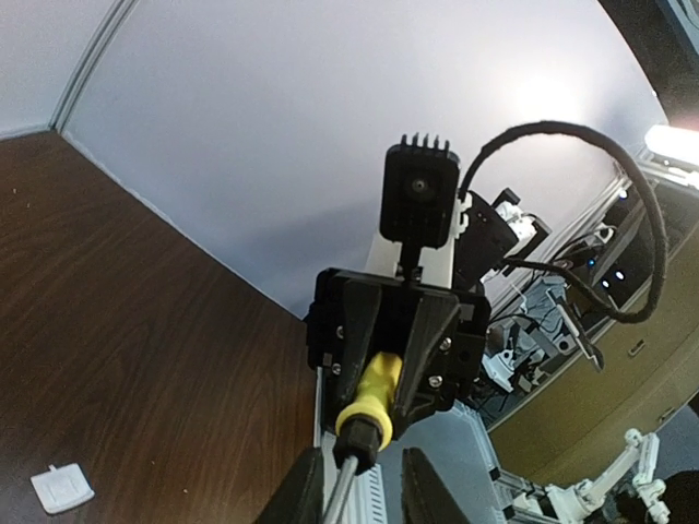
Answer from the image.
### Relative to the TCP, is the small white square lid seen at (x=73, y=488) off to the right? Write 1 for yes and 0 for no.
0

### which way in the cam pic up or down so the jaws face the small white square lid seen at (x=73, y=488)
down

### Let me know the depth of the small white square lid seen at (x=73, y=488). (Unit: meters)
0.208

